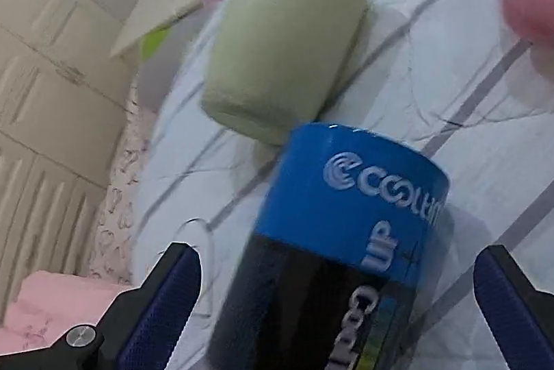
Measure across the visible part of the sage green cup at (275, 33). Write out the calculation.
Physical span ≈ 7.0 cm
Opposite edges: (224, 11), (344, 64)
Apparent span = √((344 − 224)² + (64 − 11)²) = 131 px
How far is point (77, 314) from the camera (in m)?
0.741
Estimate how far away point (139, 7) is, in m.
1.531
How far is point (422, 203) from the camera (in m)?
0.135
